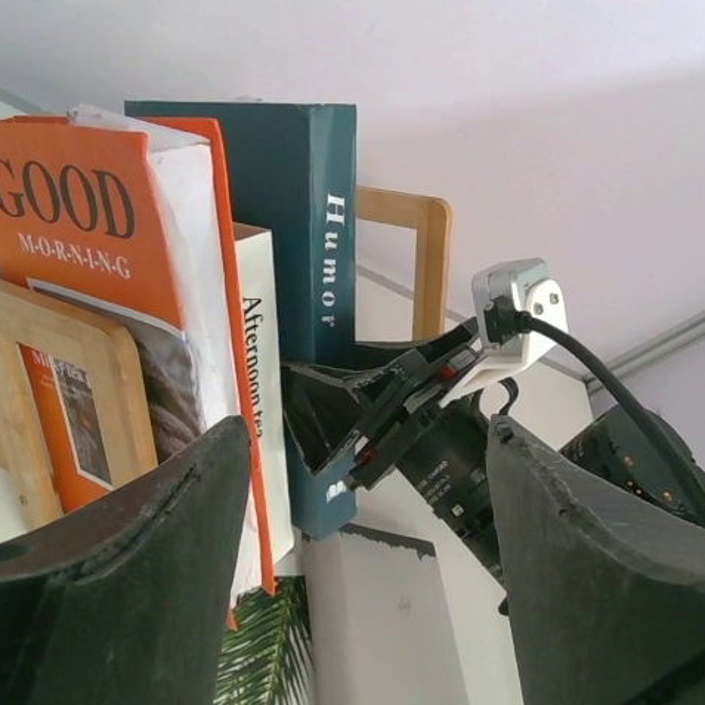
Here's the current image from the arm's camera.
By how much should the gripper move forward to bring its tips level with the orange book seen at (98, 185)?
The orange book seen at (98, 185) is 0.156 m ahead.
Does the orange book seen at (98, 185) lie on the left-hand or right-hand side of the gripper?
Looks like left.
